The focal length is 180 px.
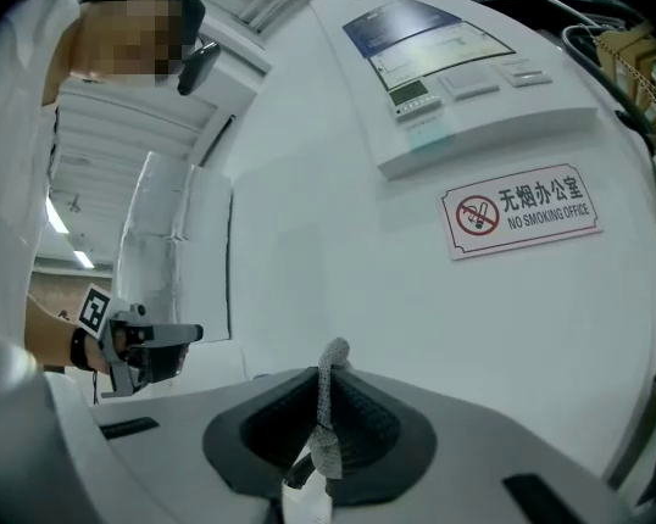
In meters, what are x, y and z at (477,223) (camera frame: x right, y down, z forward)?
(0.227, -0.061, 0.234)

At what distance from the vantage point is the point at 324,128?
18.40 inches

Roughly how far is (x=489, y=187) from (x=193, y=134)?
2.120m

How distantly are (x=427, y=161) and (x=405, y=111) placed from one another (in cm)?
10.1

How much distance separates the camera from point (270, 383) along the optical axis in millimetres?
77

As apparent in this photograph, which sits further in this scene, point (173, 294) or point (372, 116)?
point (173, 294)

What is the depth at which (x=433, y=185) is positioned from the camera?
283mm

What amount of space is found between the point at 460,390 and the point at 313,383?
259 mm

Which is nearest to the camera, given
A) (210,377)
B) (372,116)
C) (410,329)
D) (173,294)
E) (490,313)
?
(490,313)

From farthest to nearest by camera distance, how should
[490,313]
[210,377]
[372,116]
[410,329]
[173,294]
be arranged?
[173,294] → [210,377] → [372,116] → [410,329] → [490,313]

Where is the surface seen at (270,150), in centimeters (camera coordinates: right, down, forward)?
(-21.7, -42.5, 62.5)

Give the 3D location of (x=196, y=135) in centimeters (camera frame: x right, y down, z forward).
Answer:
(-120.5, -119.0, 131.3)

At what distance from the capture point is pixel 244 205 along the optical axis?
2.161 ft

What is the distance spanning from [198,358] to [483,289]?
2.190 feet

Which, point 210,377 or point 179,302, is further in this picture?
point 179,302

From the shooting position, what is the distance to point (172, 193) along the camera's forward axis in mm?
522

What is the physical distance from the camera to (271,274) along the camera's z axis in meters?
0.494

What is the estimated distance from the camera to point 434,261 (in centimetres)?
26.7

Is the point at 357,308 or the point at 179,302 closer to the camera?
the point at 357,308

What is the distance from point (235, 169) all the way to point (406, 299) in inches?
36.27

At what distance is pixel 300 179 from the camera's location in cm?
48.8

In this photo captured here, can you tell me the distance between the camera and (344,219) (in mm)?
382

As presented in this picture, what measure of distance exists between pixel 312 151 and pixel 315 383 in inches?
21.45
